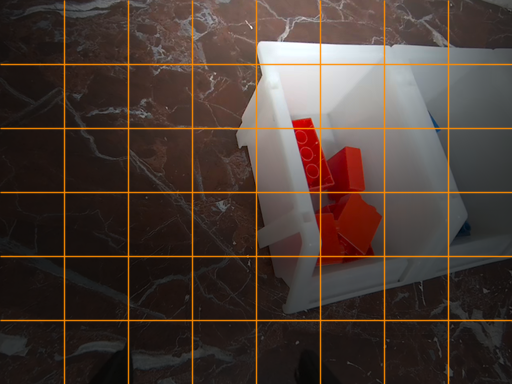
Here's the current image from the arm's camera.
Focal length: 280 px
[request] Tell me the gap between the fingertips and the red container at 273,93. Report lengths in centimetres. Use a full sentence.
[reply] The red container at 273,93 lies roughly 16.3cm from the fingertips.
